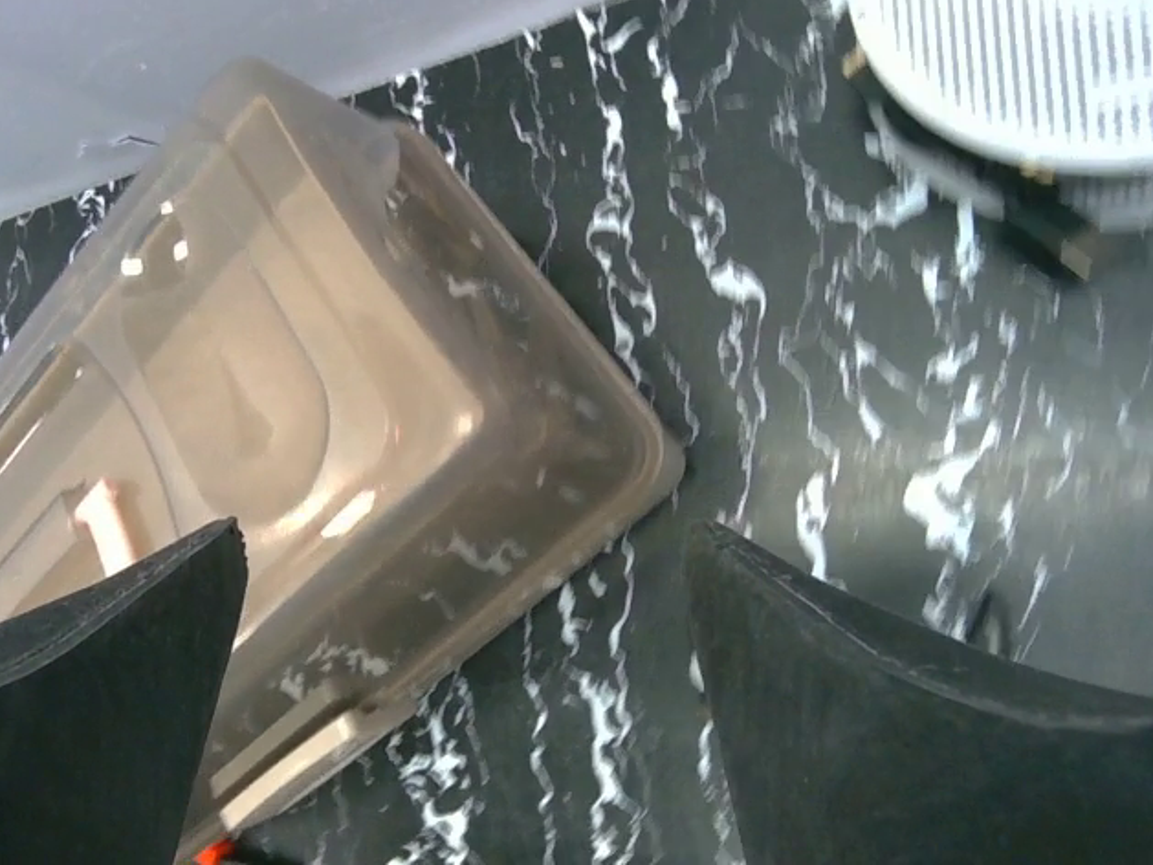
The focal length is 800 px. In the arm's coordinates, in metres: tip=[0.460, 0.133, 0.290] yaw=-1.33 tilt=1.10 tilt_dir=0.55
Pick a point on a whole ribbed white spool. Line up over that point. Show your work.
Whole ribbed white spool: at (1056, 79)
Going straight down, the gripper lands at: (743, 537)
Offset right in the picture ~ 0.133 m
Offset up in the picture ~ 0.162 m
Picture right, in the arm's axes = (cos(yaw), sin(yaw)) = (cos(-1.33), sin(-1.33)) = (0.238, -0.971)
Picture up, in the arm's axes = (-sin(yaw), cos(yaw)) = (0.971, 0.238)
Move = offset right * picture right + offset up * picture up = 0.133 * (0.238, -0.971) + 0.162 * (0.971, 0.238) = (0.189, -0.091) m
Goal = tip + move = (0.460, 0.133) + (0.189, -0.091) = (0.649, 0.042) m
Distance to move = sqrt(0.189**2 + (-0.091)**2) = 0.210 m
Lined up before the move (within 0.02 m)? 0.210 >= 0.02, so no
